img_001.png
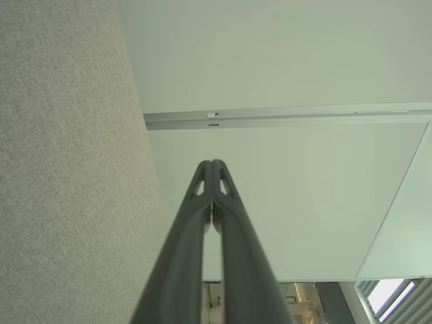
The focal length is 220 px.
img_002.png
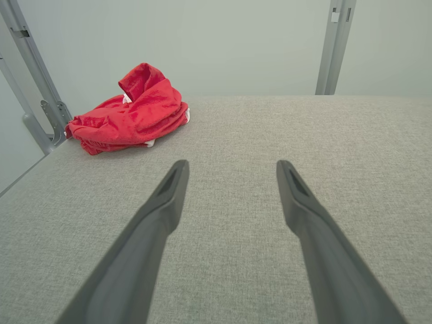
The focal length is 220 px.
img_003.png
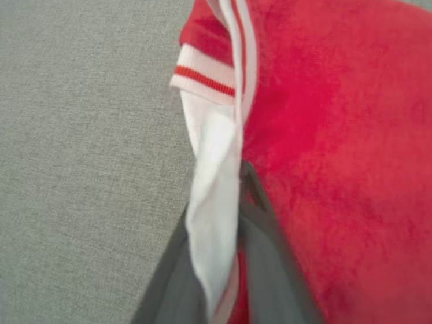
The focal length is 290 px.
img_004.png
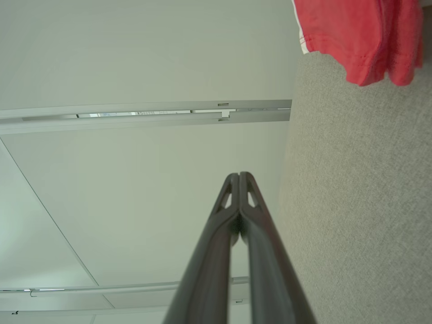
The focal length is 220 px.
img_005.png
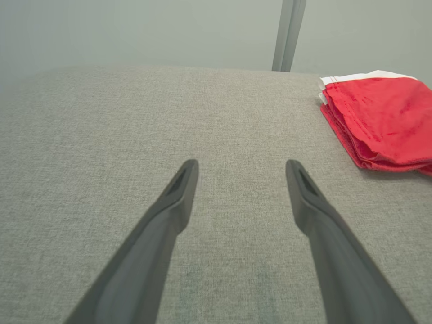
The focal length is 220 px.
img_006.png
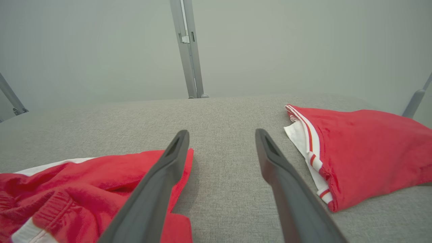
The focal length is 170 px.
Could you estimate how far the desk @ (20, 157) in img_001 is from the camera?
5.6 inches.
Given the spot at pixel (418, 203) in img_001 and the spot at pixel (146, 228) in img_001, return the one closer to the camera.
The spot at pixel (146, 228) in img_001.
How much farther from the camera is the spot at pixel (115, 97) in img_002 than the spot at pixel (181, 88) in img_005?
3.1 inches.
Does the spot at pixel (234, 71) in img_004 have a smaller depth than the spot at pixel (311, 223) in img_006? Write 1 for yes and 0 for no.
0
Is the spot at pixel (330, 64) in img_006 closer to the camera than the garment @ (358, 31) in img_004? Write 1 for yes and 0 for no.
0
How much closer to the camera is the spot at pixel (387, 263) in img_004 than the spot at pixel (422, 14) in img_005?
16.2 inches.
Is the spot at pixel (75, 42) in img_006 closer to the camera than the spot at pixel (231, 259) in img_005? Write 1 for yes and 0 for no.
0
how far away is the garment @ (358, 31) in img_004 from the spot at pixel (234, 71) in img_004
20.5 inches.
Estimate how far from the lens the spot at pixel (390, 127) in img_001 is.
26.9 inches.
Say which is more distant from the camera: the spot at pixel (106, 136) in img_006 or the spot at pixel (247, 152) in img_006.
The spot at pixel (106, 136) in img_006.
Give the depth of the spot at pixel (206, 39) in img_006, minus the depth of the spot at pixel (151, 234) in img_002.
20.3 inches.
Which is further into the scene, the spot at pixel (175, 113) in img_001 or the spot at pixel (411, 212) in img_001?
The spot at pixel (411, 212) in img_001.
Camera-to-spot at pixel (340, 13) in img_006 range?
20.6 inches.
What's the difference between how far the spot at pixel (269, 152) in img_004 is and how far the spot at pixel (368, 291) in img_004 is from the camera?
22.4 inches.
